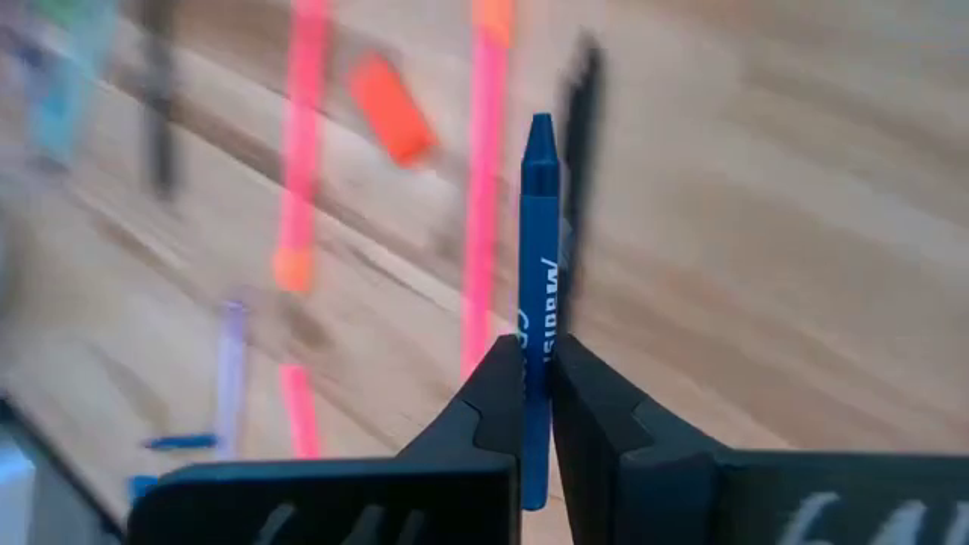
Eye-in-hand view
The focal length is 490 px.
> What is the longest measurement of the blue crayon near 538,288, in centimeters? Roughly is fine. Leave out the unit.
8
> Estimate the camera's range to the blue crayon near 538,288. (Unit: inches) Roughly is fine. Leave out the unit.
4
